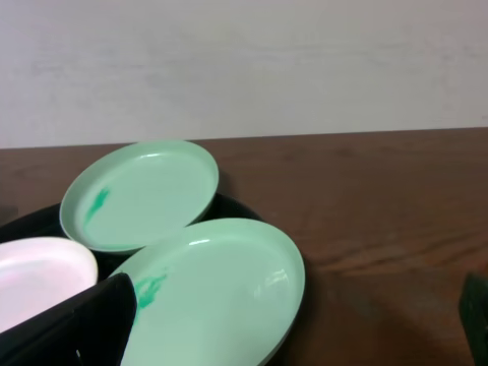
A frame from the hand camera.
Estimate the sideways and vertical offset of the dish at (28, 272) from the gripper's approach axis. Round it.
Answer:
left by 11 inches, then down by 6 inches
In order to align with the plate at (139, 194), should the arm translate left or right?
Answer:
left
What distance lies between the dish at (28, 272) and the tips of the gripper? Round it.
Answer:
14 inches
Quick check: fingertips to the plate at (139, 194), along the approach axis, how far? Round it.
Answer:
12 inches
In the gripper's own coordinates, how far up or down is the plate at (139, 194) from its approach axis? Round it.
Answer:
down by 5 inches
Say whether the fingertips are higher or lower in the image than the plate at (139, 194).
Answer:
lower
